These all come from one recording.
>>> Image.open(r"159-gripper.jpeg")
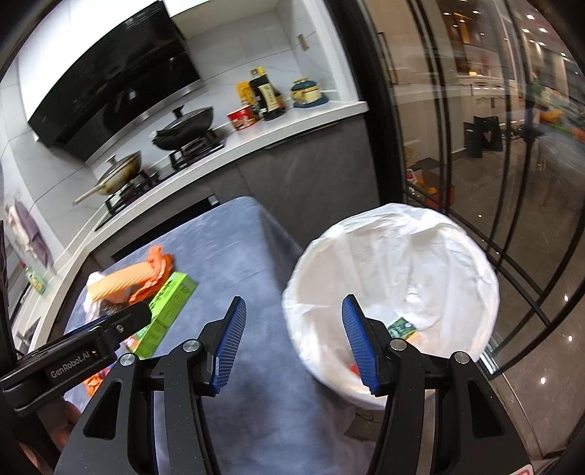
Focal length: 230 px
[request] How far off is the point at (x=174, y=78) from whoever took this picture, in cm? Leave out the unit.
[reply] 83.7
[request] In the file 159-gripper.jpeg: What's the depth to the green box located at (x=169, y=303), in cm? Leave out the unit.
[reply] 28.7
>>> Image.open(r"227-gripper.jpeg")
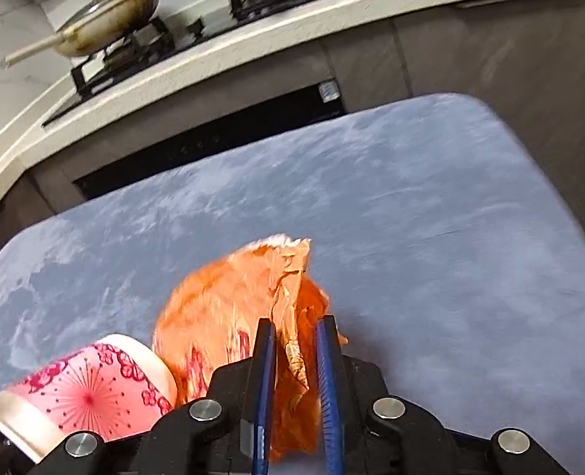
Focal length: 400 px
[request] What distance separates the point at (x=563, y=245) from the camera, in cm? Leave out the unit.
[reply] 20.9
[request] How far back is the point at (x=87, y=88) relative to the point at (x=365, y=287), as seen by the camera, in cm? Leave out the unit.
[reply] 60.7
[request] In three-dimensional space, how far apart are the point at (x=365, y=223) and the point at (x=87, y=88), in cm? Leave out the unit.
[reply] 86.3
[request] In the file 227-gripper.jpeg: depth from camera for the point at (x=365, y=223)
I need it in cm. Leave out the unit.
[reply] 28.5
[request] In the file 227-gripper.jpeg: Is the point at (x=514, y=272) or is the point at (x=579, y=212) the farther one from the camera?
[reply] point at (x=579, y=212)
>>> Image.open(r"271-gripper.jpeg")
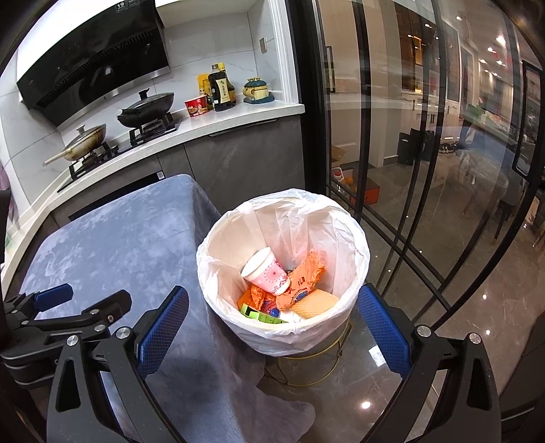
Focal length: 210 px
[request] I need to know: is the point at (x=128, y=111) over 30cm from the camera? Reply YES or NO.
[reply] YES
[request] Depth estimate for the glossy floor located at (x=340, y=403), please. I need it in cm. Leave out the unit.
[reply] 61.2
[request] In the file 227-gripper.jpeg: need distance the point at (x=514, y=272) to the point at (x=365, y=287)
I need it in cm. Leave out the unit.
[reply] 9.1
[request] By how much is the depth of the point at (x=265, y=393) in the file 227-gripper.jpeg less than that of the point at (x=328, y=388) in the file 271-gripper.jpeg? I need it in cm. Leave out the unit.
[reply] 59.1
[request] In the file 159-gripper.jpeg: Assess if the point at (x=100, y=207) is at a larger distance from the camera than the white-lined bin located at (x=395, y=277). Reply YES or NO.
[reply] YES
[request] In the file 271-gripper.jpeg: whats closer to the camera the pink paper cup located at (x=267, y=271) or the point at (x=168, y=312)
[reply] point at (x=168, y=312)
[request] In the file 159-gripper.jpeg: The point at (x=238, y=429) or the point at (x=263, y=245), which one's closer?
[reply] point at (x=238, y=429)
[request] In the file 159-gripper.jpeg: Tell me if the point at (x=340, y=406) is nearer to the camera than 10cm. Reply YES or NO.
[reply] NO
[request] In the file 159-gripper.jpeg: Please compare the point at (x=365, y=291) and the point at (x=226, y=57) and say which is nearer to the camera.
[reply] point at (x=365, y=291)
